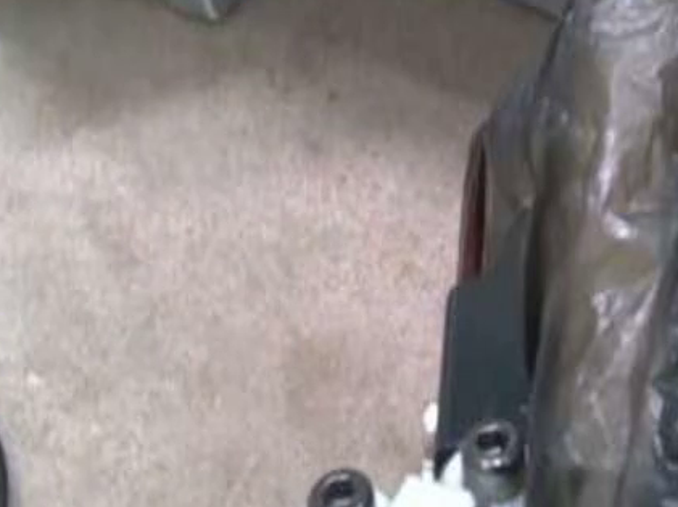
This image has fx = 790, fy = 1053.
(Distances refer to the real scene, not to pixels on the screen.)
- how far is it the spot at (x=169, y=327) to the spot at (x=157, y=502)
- 3.6 in.
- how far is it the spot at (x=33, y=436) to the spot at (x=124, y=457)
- 2.1 in.
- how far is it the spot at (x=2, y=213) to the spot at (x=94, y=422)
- 6.0 in.
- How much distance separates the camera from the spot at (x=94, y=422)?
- 19.7 in.
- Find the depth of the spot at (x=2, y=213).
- 23.1 in.
